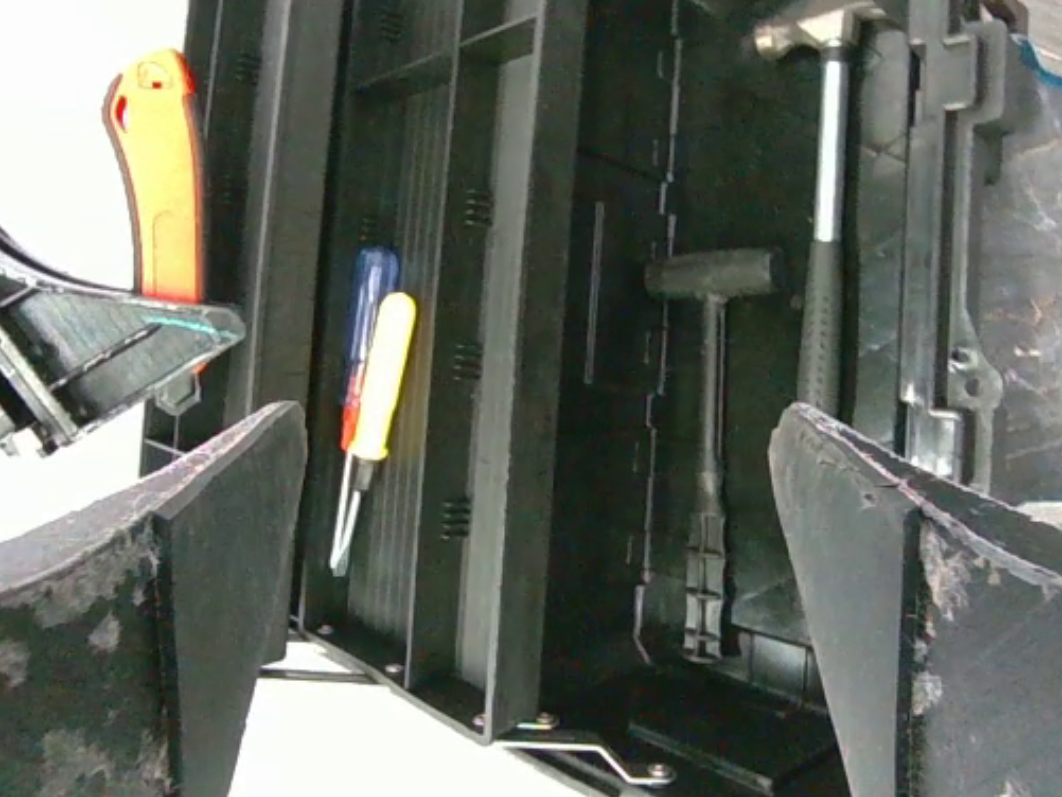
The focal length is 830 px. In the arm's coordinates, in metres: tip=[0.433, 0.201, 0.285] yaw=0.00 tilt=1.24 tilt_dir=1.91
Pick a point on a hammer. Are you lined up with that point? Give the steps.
Hammer: pixel (829, 172)
Going straight down, the gripper lands at: (992, 462)
Error right in the image ≈ -0.047 m
Error up in the image ≈ 0.134 m
Image right, in the arm's axes = (cos(yaw), sin(yaw)) = (cos(0.00), sin(0.00)) = (1.000, 0.000)
Image up, in the arm's axes = (-sin(yaw), cos(yaw)) = (0.000, 1.000)
Move = error right * image right + error up * image up = -0.047 * (1.000, 0.000) + 0.134 * (0.000, 1.000) = (-0.047, 0.134) m
New position = tip + move = (0.433, 0.201) + (-0.047, 0.134) = (0.386, 0.335) m
Length of the move = sqrt((-0.047)^2 + 0.134^2) = 0.142 m
Lined up (within 0.02 m)? 0.142 >= 0.02, so no
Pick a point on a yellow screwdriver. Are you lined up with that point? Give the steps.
Yellow screwdriver: pixel (378, 386)
Going straight down, the gripper lands at: (992, 462)
Error right in the image ≈ -0.231 m
Error up in the image ≈ 0.043 m
Image right, in the arm's axes = (cos(yaw), sin(yaw)) = (cos(0.00), sin(0.00)) = (1.000, 0.000)
Image up, in the arm's axes = (-sin(yaw), cos(yaw)) = (0.000, 1.000)
Move = error right * image right + error up * image up = -0.231 * (1.000, 0.000) + 0.043 * (0.000, 1.000) = (-0.231, 0.043) m
New position = tip + move = (0.433, 0.201) + (-0.231, 0.043) = (0.202, 0.244) m
Length of the move = sqrt((-0.231)^2 + 0.043^2) = 0.235 m
Lined up (within 0.02 m)? 0.235 >= 0.02, so no
